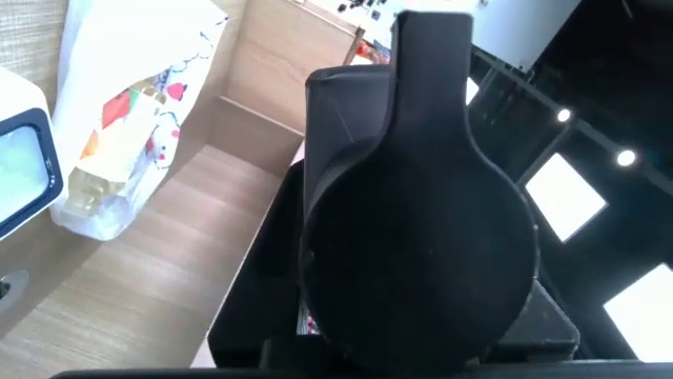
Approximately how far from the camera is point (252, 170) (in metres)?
0.93

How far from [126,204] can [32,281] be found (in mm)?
145

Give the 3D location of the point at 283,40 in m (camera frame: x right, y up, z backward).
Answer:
(-0.126, 0.342, -0.802)

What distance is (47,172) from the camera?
0.930ft

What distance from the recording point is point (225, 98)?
2.834ft

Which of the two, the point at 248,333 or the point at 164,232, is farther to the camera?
the point at 164,232

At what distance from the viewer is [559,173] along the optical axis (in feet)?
11.30

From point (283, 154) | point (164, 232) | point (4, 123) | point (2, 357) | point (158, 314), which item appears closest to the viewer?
point (4, 123)

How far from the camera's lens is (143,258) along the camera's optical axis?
601mm

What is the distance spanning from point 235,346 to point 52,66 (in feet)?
1.27

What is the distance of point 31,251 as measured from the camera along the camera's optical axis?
1.360 feet

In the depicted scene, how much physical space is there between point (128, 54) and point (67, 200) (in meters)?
0.19

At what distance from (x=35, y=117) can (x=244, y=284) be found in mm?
279

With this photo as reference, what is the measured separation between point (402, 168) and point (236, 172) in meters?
0.88

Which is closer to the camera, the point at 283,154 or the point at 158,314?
the point at 158,314

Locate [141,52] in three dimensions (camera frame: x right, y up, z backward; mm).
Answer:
(-191, 131, -331)

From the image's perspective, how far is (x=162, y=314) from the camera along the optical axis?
545 mm

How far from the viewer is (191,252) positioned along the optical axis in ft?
2.15

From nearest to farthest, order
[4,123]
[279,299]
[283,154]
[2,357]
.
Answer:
[279,299]
[4,123]
[2,357]
[283,154]

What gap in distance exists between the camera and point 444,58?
5.3cm

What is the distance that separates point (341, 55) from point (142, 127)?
52.4 cm

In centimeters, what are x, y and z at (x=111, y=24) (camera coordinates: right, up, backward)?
(-20.9, 15.0, -31.5)

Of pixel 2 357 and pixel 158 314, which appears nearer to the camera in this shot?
pixel 2 357
